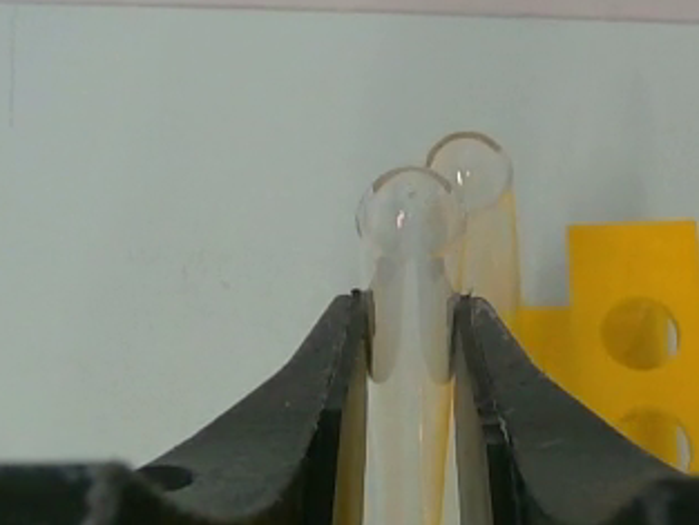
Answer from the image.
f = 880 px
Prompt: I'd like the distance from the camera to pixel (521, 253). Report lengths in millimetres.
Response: 353 mm

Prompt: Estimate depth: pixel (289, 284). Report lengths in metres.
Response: 0.37 m

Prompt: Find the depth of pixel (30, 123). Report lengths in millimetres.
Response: 430 mm

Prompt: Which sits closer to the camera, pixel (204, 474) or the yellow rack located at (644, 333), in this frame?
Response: Pixel (204, 474)

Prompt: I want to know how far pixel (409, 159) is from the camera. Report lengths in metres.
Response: 0.38 m

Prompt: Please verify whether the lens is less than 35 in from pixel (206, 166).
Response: Yes

